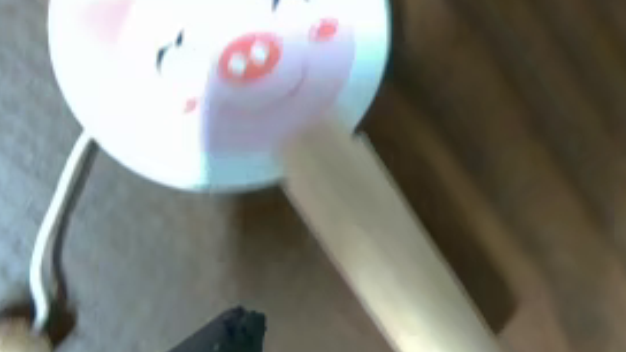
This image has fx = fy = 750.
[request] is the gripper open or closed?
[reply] can't tell, since only a dark tip that may be part of it shows at the bottom edge.
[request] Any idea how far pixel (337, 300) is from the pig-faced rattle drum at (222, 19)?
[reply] 5.5 cm
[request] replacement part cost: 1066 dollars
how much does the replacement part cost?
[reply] it costs 1066 dollars.
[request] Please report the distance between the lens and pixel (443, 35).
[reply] 13.2 cm
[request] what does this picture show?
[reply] a blurry close-up of a round white toy with a smiling pig face, a wooden handle and a cord on one side, over a brownish surface.
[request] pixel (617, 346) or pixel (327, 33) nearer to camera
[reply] pixel (327, 33)
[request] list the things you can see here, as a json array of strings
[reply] ["round toy with a pig face", "wooden handle", "white cord", "light-coloured bead at the end of the cord", "dark pointed tip at the bottom edge", "brownish surface"]
